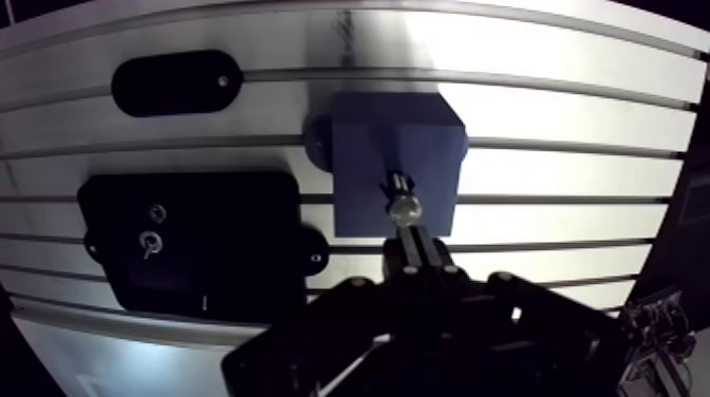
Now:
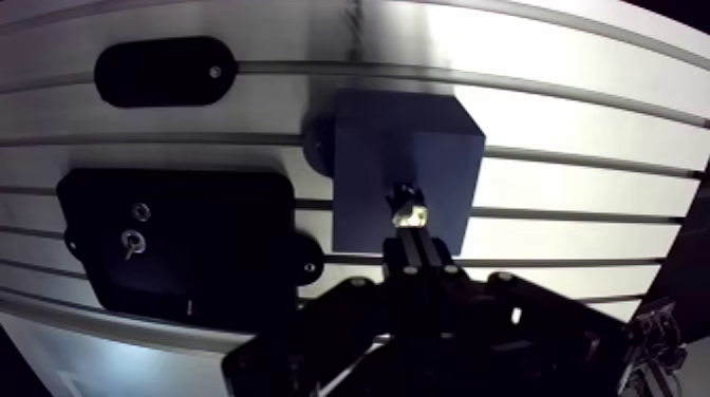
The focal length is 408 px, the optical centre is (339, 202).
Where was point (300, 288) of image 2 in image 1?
[308, 278]
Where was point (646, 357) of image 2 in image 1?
[655, 346]
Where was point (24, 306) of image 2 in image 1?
[44, 312]
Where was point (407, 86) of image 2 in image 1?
[396, 86]
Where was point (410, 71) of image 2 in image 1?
[398, 72]
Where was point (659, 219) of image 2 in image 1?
[646, 199]
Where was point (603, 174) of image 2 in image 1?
[586, 159]
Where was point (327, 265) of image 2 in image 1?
[331, 255]
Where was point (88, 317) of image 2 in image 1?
[106, 318]
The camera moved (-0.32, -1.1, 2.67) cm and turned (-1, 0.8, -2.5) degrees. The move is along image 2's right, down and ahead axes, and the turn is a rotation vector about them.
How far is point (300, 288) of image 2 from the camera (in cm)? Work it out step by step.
Match in image 1: (308, 278)
Lens distortion: small
Corrected for the turn = (308, 278) rotated by (1, -0.8, 2.5) degrees = (299, 269)
Parallax in y = 269 - 288 = -19 px
Pixels from centre = 269 - 202 = 67 px
Depth = (focal length × move down - pixels from centre × move ahead) / parallax = (408 × (-1.1) - 67 × 2.67) / (-19) = (-448.8 - 178.89) / (-19) = -627.69 / (-19) = 33.0 cm
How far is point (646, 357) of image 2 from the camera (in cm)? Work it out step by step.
Match in image 1: (655, 346)
Lens distortion: too large to triangulate
Depth by eye ≈ 152.4 cm
